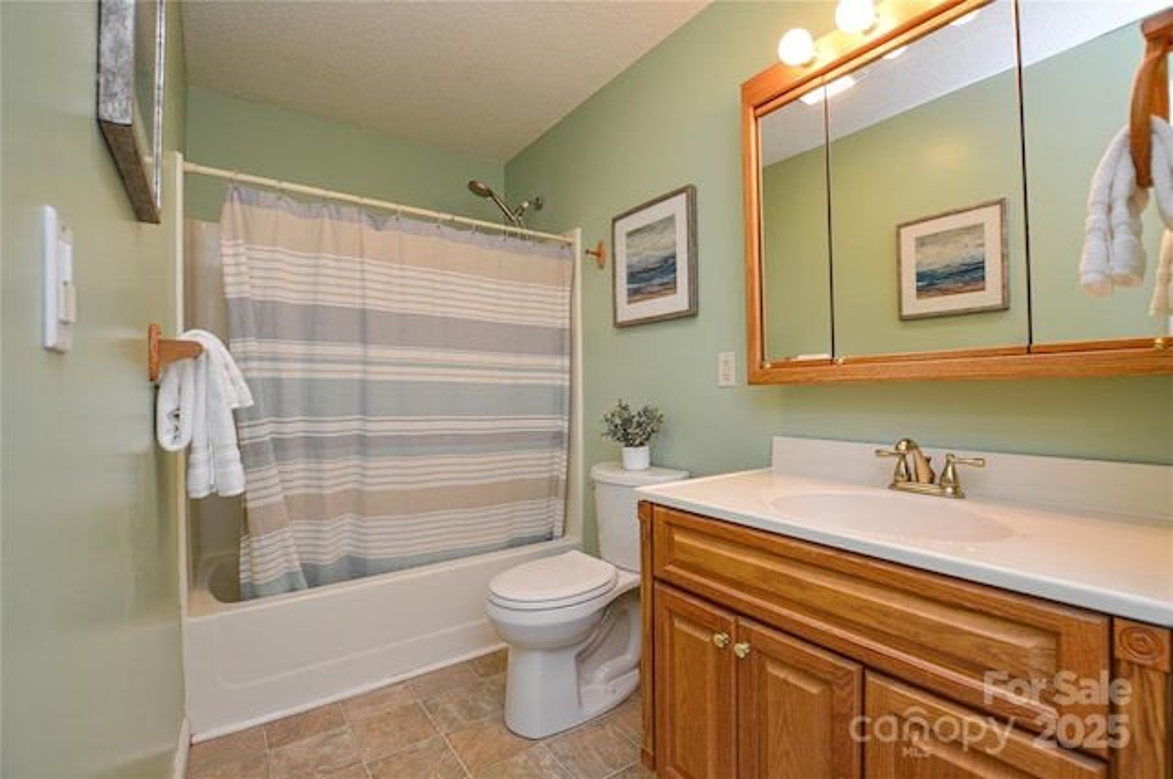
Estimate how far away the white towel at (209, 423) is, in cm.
116.9
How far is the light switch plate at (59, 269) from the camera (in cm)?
52.8
